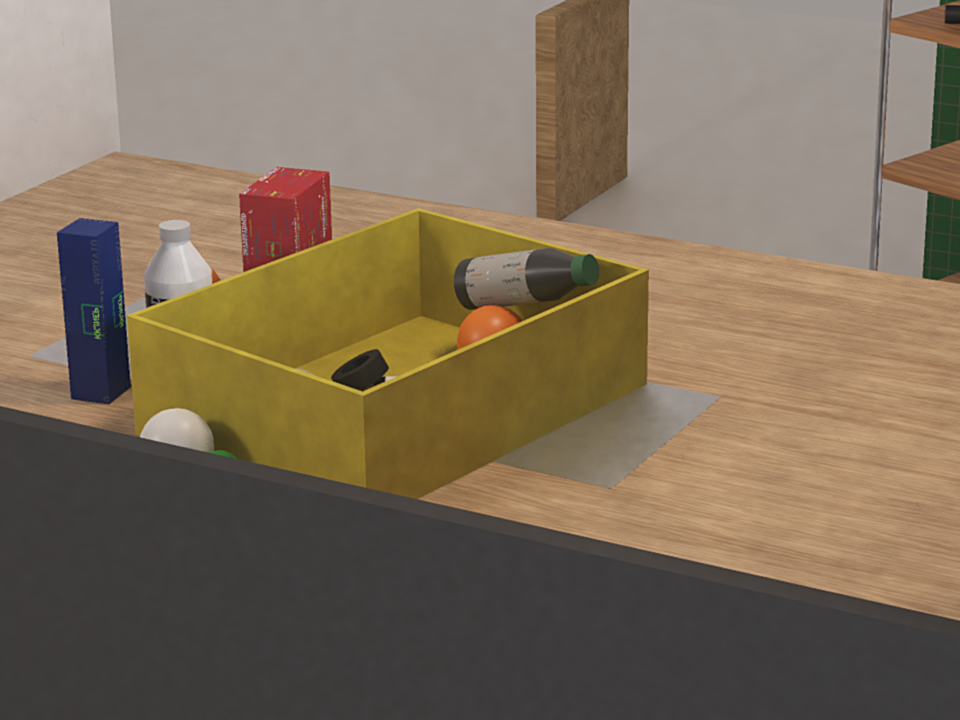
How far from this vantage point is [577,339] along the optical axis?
2.164m

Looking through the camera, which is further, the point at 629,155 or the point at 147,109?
the point at 147,109

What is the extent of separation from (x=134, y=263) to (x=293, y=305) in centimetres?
39.3

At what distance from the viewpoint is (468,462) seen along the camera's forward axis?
208.1 cm

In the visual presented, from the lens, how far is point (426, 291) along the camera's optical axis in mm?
2428

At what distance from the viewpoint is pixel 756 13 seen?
6757 millimetres

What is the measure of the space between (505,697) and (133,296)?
1102 mm

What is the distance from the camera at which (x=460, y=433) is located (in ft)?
6.764

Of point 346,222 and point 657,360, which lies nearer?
point 657,360

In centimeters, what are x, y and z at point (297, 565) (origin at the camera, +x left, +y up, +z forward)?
(12.5, -14.1, 158.1)

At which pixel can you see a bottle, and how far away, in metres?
(522, 277), 2.238 metres

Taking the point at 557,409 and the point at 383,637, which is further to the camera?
the point at 557,409

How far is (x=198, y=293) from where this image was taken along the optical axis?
2.185 meters

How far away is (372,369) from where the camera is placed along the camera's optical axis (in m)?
2.222

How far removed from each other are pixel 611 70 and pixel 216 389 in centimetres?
317.4

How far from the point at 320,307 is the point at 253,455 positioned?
0.291 m

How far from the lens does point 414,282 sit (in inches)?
95.40

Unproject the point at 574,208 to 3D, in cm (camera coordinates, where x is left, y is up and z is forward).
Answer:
(-20.8, 33.3, 508.1)
